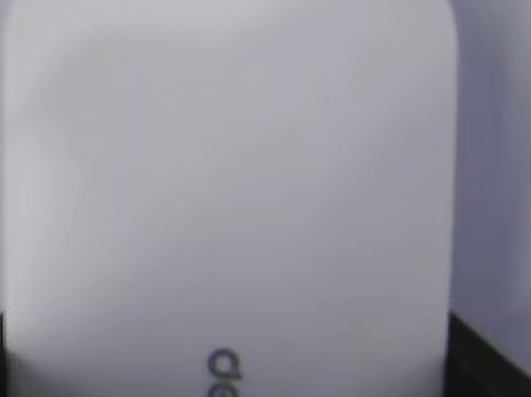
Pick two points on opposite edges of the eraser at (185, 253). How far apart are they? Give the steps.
Real size ~ 5.9 cm
Endpoints: (5, 253), (450, 253)
Apparent size = 450 - 5 = 445 px
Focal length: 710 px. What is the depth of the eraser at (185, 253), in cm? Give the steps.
Distance = focal length * real size / apparent size = 710 * 5.9 / 445 = 9.4 cm
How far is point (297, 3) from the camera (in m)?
0.093
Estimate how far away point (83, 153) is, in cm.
9.3
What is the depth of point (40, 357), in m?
0.096
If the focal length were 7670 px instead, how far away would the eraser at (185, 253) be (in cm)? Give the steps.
Distance = focal length * real size / apparent size = 7670 * 5.9 / 445 = 101.7 cm
